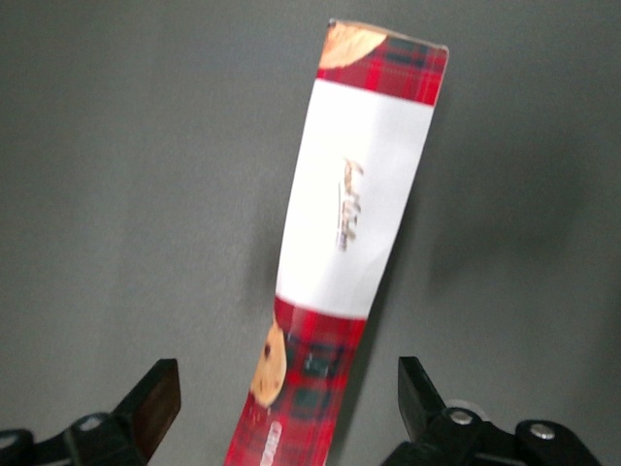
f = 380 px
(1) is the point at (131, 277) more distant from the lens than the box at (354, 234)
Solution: Yes.
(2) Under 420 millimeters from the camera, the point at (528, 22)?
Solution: Yes.
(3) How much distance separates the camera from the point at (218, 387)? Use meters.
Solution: 0.231 meters.
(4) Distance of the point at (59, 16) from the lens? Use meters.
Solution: 0.213 meters.
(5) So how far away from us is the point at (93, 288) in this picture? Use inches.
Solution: 9.1 inches.
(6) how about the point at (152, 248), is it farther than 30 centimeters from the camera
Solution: No.
